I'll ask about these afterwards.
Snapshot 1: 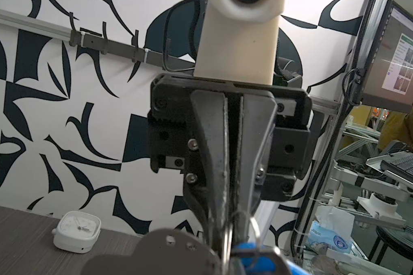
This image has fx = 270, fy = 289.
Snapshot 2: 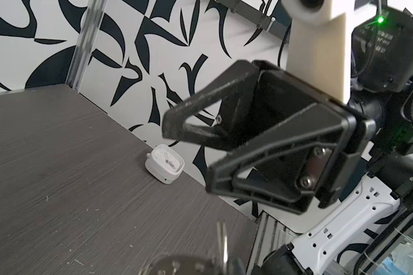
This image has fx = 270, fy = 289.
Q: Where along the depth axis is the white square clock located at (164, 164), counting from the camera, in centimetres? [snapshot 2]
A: Around 70.4cm.
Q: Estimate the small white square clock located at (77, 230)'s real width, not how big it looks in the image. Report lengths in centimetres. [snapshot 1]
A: Around 9.5cm.
